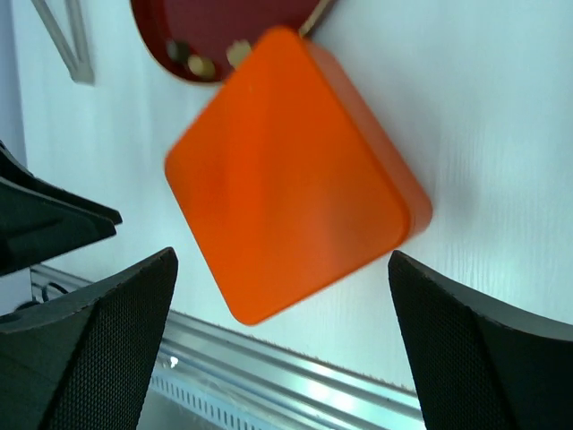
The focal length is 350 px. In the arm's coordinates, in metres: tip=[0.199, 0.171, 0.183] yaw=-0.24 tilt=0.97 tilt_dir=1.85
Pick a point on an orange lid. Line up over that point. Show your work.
Orange lid: pixel (295, 192)
Spot straight below the gripper: (370, 233)
Gap right in the image ≈ -0.057 m
Gap up in the image ≈ 0.026 m
Image right, in the arm's axes = (cos(yaw), sin(yaw)) = (cos(-0.24), sin(-0.24)) = (0.971, -0.238)
Image up, in the arm's axes = (-sin(yaw), cos(yaw)) = (0.238, 0.971)
Move = gap right × image right + gap up × image up = -0.057 × (0.971, -0.238) + 0.026 × (0.238, 0.971) = (-0.049, 0.039) m
Target = tip + move = (0.199, 0.171) + (-0.049, 0.039) = (0.150, 0.210) m
Distance to move = √((-0.049)² + 0.039²) = 0.063 m
Already lined up (within 0.02 m)? 0.063 ≥ 0.02, so no
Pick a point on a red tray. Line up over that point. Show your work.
Red tray: pixel (209, 24)
Spot straight below the gripper: (370, 233)
Gap right in the image ≈ -0.204 m
Gap up in the image ≈ 0.202 m
Image right, in the arm's axes = (cos(yaw), sin(yaw)) = (cos(-0.24), sin(-0.24)) = (0.971, -0.238)
Image up, in the arm's axes = (-sin(yaw), cos(yaw)) = (0.238, 0.971)
Move = gap right × image right + gap up × image up = -0.204 × (0.971, -0.238) + 0.202 × (0.238, 0.971) = (-0.150, 0.245) m
Target = tip + move = (0.199, 0.171) + (-0.150, 0.245) = (0.049, 0.416) m
Distance to move = √((-0.150)² + 0.245²) = 0.287 m
Already lined up (within 0.02 m)? 0.287 ≥ 0.02, so no
